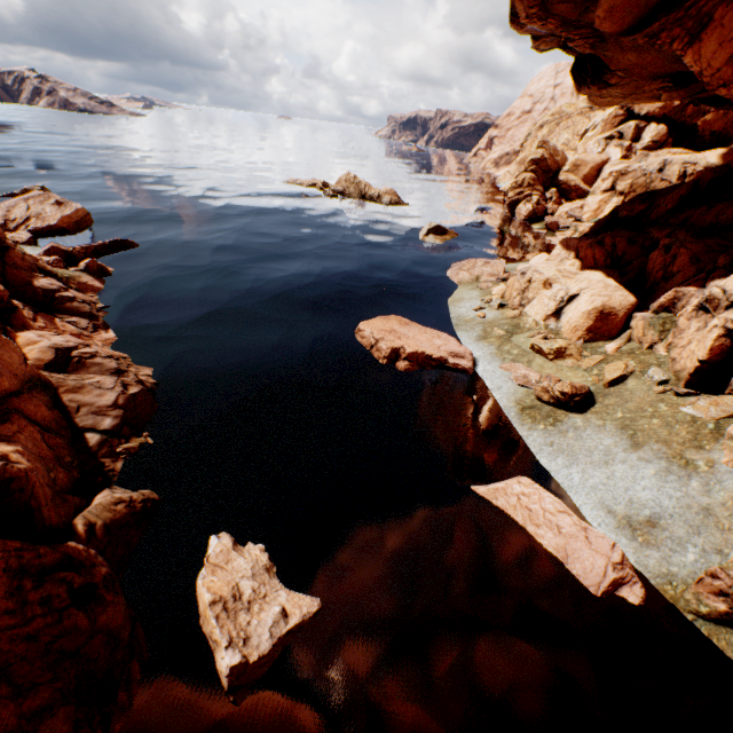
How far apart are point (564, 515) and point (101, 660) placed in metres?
9.65

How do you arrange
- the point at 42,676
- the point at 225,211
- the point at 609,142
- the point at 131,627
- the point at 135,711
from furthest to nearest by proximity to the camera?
the point at 609,142
the point at 225,211
the point at 131,627
the point at 135,711
the point at 42,676

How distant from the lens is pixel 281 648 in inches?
263

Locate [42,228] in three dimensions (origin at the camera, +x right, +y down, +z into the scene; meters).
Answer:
(-19.34, -8.25, 21.91)

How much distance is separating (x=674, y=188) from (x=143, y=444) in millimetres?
23524

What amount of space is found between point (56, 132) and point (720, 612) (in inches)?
4031

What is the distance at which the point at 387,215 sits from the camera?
38.4m

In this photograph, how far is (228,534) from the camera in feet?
27.5

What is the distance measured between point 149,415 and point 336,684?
28.5 feet

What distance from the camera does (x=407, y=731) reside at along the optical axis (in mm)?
5980

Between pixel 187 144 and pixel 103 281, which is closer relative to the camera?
pixel 103 281

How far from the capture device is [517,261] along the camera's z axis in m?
29.3

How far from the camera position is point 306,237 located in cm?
2875

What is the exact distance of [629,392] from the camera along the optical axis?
1214 cm

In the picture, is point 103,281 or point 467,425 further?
point 103,281

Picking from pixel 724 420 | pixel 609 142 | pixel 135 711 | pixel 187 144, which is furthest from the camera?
pixel 187 144

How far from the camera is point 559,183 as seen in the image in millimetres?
42844

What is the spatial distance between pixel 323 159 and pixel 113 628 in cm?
8718

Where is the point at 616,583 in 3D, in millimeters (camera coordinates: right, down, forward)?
(5607, 4862, 8211)

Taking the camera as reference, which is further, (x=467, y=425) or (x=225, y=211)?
(x=225, y=211)

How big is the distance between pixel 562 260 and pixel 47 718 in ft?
75.5

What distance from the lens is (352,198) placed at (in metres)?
44.5

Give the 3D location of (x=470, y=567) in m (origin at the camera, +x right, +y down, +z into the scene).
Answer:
(2.36, 4.58, 8.35)
